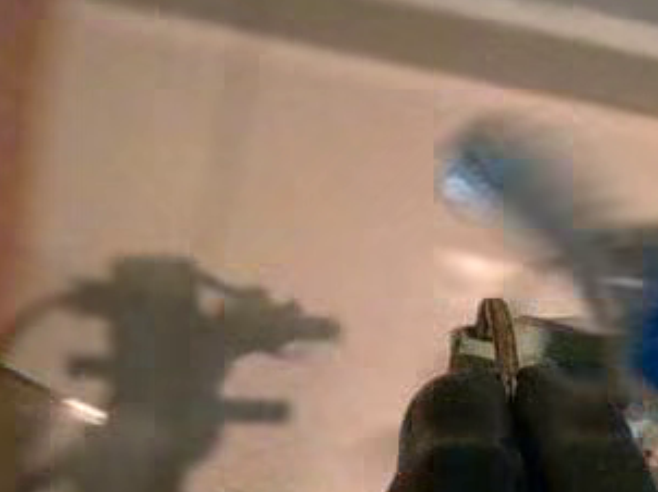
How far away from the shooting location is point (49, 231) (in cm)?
67.2

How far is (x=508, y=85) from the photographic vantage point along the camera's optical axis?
68.3 cm

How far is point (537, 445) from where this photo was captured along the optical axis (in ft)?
0.25

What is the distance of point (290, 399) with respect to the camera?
0.65 metres

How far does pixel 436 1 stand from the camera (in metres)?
0.60

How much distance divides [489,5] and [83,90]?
1.000 ft

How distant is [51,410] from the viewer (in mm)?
646

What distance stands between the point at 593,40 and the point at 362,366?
0.926 feet

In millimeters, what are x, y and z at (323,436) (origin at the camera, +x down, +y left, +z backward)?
(141, 4, -645)

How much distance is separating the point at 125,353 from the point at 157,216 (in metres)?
0.10

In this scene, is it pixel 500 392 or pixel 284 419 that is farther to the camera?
pixel 284 419

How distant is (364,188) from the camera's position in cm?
67.5

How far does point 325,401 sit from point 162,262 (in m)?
0.16

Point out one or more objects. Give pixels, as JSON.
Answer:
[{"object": "keys", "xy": [652, 379]}]

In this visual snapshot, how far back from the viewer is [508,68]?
0.66 metres

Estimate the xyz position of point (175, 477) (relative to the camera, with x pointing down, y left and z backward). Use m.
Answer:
(0.169, 0.110, -0.642)
